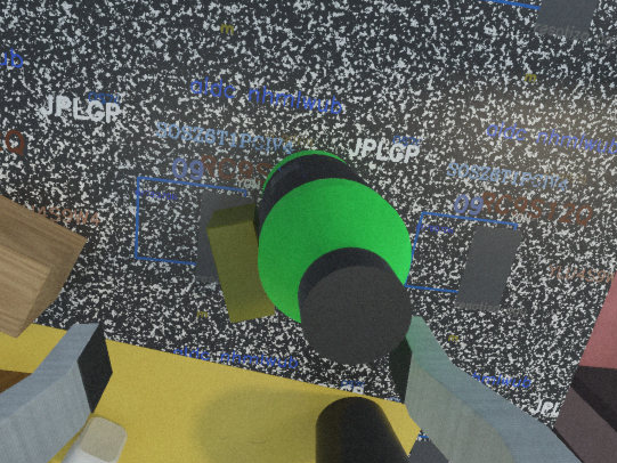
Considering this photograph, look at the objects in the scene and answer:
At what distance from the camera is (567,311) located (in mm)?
264

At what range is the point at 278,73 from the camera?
0.201 meters

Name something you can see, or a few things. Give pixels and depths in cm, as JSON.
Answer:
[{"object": "bottle", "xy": [334, 258], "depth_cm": 11.2}, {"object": "block", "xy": [238, 261], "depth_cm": 19.9}, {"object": "plug", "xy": [90, 456], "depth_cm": 23.3}, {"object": "cup", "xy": [360, 451], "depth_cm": 22.5}]

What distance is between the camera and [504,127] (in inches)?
8.71

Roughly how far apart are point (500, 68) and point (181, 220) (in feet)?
0.608

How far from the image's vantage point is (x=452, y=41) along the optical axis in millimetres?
204

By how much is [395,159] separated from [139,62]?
0.456 feet

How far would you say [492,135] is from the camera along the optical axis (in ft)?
0.728

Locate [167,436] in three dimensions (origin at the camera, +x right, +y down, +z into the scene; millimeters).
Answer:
(-93, 134, 268)

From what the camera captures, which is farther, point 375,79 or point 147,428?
point 147,428

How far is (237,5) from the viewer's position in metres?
0.189

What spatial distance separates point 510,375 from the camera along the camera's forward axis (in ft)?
0.910

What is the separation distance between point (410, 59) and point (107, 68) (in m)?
0.150

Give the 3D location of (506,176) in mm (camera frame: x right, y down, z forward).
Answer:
(110, -31, 231)

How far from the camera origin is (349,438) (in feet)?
0.774

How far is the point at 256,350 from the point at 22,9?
216 mm
